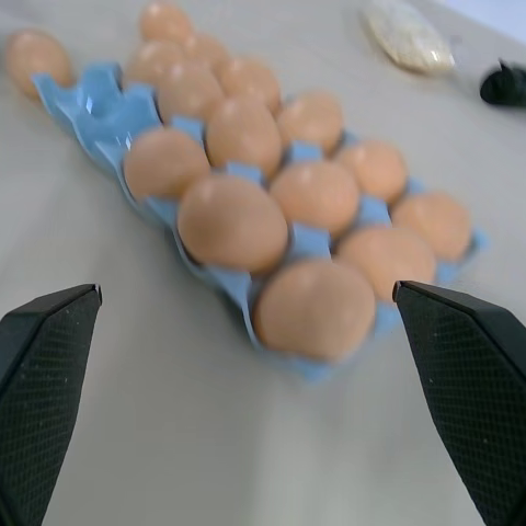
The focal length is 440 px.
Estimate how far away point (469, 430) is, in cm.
7.3
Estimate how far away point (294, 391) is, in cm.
17.6
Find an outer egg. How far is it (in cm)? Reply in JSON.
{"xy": [389, 254], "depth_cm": 18.5}
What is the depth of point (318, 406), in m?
0.173
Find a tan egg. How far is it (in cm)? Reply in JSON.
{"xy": [316, 307], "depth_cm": 16.8}
